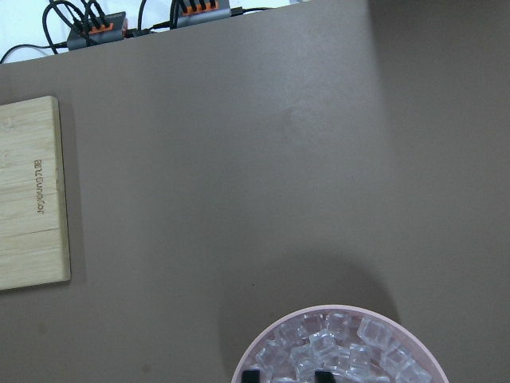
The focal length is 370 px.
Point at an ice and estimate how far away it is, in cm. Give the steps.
Position in the image: (376, 334)
Endpoints: (359, 328), (393, 340)
Size in the image = √((393 − 359)² + (340 − 328)²) = 36 px
True size ≈ 3.2 cm
Depth = focal length × true size / size in the image = 370 × 3.2 / 36 = 32.9 cm
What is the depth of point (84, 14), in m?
0.573
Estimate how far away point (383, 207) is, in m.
0.429
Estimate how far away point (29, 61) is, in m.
0.511
